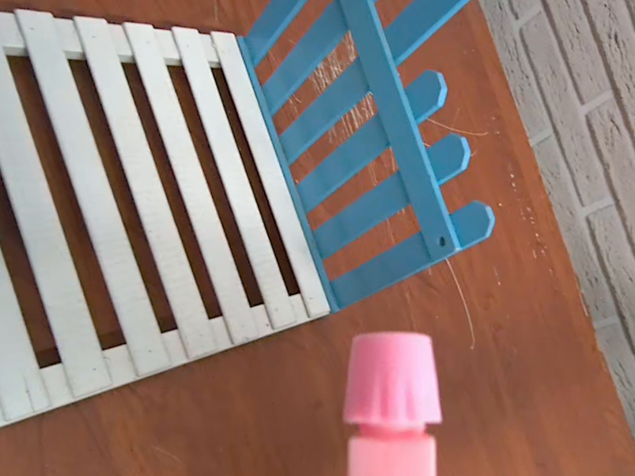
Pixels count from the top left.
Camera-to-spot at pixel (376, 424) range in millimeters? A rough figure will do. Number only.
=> 78
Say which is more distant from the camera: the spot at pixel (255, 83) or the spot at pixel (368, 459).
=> spot at pixel (255, 83)
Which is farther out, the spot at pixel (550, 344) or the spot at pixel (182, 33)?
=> spot at pixel (550, 344)
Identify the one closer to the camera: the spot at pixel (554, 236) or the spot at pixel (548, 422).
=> spot at pixel (548, 422)
